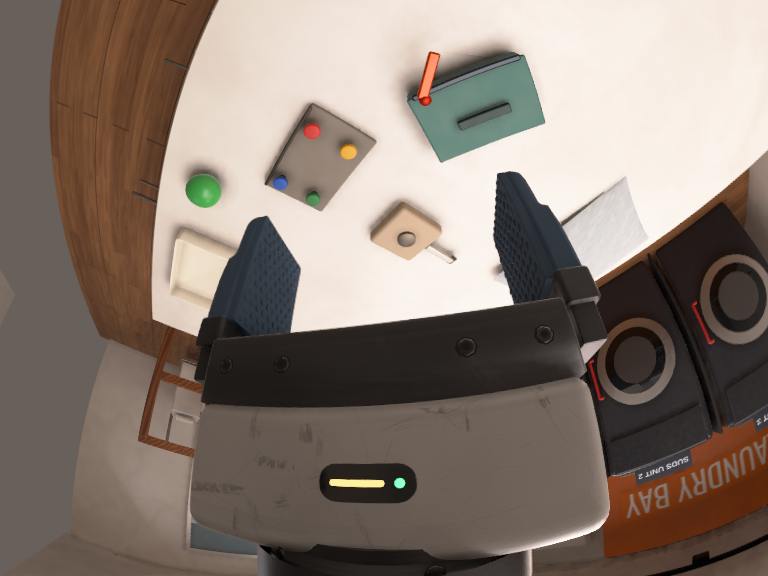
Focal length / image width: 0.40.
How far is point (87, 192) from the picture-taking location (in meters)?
1.30

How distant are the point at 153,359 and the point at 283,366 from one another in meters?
4.89

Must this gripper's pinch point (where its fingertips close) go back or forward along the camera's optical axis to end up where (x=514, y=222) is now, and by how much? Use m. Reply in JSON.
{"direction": "back", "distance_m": 0.033}

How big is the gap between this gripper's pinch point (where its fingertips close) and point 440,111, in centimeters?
43.0

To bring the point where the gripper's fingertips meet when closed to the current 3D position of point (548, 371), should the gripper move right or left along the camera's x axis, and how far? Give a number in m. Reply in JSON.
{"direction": "right", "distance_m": 0.033}

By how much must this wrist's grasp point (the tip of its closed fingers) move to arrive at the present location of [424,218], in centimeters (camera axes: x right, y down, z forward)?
(9.2, -13.2, 55.4)

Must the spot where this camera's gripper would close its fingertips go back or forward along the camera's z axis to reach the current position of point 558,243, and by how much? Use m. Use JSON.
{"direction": "back", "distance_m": 0.049}

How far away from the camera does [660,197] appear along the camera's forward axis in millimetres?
600

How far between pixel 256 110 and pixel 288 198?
0.732 ft

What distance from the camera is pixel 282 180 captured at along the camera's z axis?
1.875 feet

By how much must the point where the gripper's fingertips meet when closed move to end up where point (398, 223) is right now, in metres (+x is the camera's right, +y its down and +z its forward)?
(0.032, -0.119, 0.550)

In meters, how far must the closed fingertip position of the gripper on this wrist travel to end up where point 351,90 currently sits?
0.47

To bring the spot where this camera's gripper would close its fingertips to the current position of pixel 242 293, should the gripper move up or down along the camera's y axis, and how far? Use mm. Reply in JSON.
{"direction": "down", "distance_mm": 29}

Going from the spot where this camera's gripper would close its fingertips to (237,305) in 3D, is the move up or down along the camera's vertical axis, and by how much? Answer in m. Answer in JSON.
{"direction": "down", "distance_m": 0.033}

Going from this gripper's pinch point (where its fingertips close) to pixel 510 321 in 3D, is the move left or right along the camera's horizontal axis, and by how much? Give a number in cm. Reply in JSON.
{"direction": "right", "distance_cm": 2.7}

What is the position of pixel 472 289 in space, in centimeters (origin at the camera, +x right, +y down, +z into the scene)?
(28.3, 0.5, 94.6)

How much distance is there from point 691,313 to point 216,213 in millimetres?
2880

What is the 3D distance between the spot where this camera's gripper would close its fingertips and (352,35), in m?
0.46

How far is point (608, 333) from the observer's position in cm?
203.8

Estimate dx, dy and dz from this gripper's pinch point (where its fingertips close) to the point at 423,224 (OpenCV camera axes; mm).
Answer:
(90, -118, 553)
